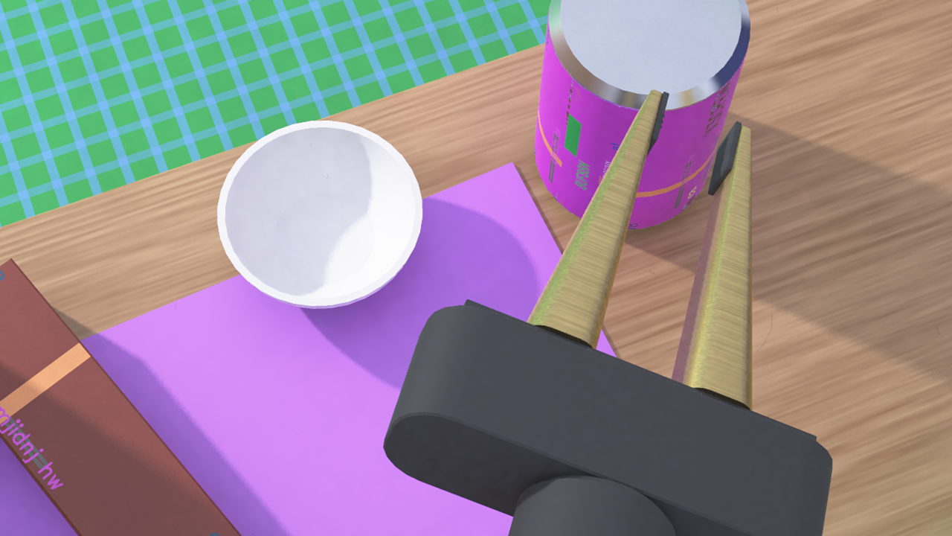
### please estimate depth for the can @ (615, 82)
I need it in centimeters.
62.2

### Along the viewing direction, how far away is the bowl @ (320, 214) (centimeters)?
71.4

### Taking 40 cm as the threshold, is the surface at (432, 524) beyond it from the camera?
yes

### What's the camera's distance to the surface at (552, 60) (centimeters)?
64.1

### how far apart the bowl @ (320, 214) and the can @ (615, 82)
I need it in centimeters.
15.3

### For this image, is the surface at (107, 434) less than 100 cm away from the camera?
yes

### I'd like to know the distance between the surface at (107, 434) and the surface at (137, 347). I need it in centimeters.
5.9

